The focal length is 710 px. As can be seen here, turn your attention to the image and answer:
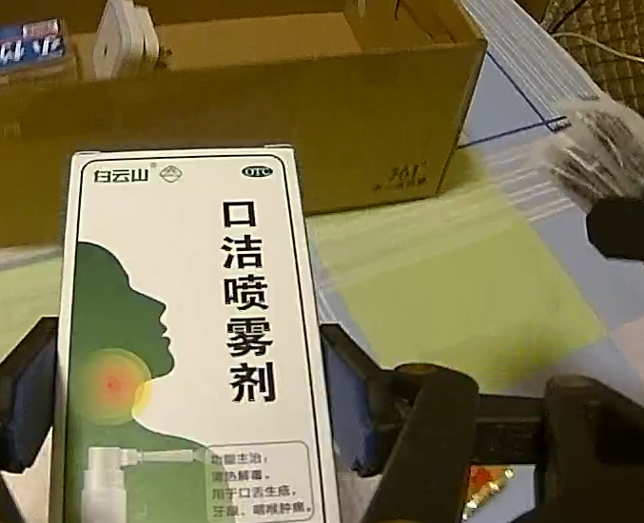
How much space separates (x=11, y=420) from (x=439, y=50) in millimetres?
313

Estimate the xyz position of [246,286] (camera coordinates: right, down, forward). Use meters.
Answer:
(-0.015, 0.005, 0.142)

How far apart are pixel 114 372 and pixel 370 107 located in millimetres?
281

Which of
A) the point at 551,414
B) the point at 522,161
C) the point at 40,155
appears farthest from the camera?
the point at 522,161

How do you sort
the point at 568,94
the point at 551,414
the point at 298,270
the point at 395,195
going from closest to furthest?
the point at 551,414
the point at 298,270
the point at 395,195
the point at 568,94

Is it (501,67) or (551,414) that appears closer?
(551,414)

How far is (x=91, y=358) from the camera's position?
0.129 m

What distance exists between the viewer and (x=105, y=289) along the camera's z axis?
0.449 feet

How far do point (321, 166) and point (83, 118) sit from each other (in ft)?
0.467

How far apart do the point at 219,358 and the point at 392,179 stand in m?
0.321

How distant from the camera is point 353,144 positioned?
0.402 metres

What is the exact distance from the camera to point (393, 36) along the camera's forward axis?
479mm

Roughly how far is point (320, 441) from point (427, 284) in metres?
0.310

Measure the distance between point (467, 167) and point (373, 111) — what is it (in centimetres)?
13.3

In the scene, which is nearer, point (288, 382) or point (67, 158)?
point (288, 382)

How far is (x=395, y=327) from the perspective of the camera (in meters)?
0.410

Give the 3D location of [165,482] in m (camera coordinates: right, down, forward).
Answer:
(-0.026, 0.040, 0.120)

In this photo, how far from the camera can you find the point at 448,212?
0.467 meters

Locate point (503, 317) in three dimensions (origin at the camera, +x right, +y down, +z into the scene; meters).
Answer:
(0.111, 0.035, 0.422)

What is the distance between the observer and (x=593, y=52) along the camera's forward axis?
1021mm

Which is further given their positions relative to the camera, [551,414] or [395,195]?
[395,195]

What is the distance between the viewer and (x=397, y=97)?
0.379 meters

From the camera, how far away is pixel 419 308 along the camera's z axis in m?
0.419
